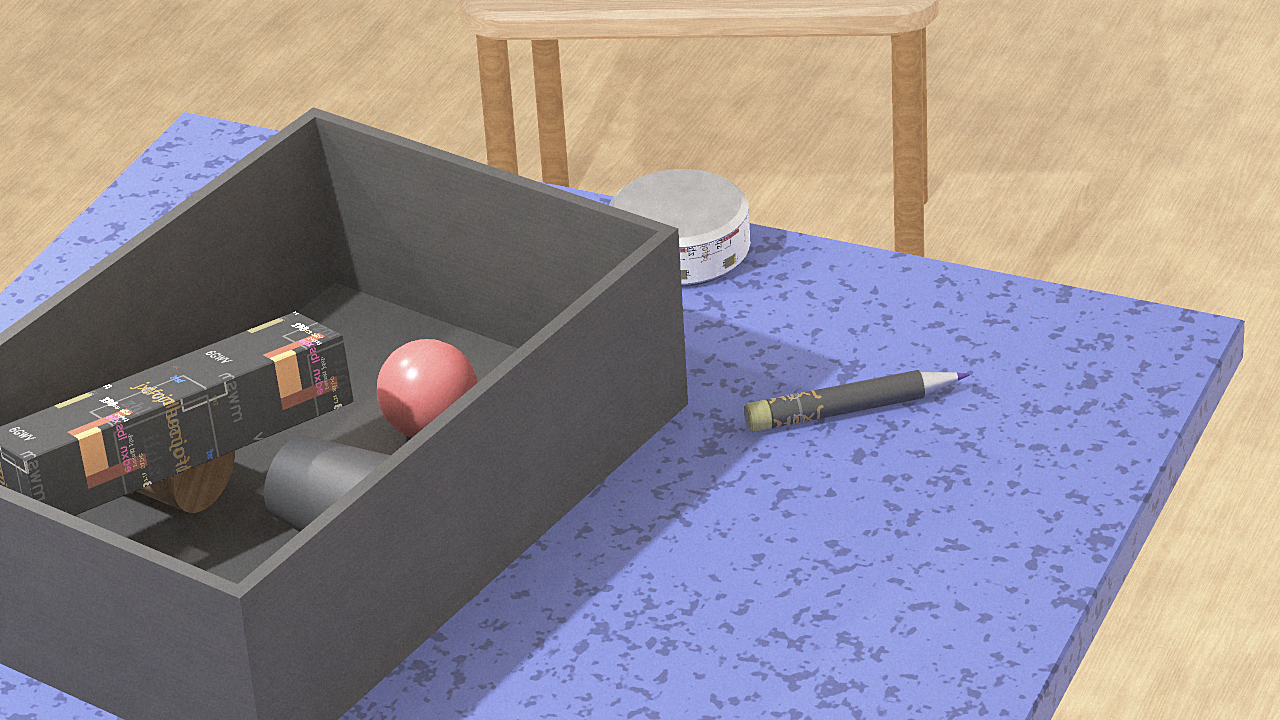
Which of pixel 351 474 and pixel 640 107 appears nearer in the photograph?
pixel 351 474

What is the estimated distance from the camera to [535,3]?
3390 mm

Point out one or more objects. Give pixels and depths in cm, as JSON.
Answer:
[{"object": "ball", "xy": [422, 383], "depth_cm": 207.0}, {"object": "box", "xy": [176, 415], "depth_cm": 197.8}]

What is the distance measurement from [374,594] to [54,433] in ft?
0.640

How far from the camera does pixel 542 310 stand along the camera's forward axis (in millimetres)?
2147

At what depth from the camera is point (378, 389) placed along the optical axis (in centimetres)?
208.9

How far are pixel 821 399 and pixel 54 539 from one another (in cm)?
46.0

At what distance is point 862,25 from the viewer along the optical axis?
3.357m

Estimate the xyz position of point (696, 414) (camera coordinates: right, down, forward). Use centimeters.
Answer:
(3.2, 3.1, 211.9)

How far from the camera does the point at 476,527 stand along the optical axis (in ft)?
6.477

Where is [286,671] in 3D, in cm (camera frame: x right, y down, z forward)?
(-17.7, 15.6, 186.3)

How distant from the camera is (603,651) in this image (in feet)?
6.398

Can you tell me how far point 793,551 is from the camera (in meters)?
2.011

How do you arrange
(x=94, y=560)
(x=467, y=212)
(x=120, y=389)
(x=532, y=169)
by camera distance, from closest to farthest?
(x=94, y=560) < (x=120, y=389) < (x=467, y=212) < (x=532, y=169)

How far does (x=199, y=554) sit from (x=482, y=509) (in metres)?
0.170

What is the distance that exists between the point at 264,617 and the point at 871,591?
341 millimetres

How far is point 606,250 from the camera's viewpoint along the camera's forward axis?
209.0 centimetres

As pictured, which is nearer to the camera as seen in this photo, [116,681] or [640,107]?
[116,681]
